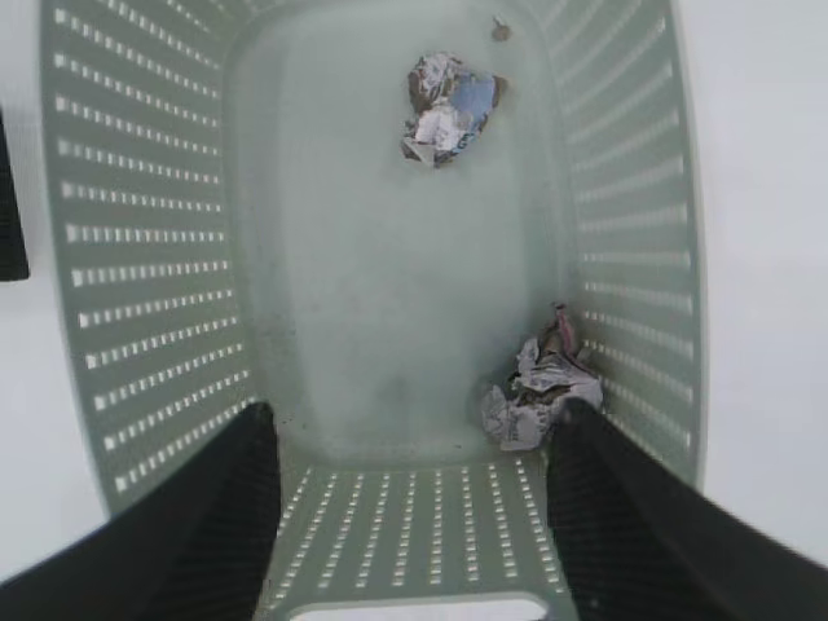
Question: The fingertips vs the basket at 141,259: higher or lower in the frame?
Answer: In the frame, the fingertips appear lower than the basket at 141,259.

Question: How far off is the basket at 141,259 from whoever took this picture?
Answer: Roughly 193 mm.

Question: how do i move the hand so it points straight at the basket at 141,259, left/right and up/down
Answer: Just 80 mm left and 1 mm up.

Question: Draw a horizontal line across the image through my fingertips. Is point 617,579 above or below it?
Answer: Point 617,579 appears below the fingertips in the image.

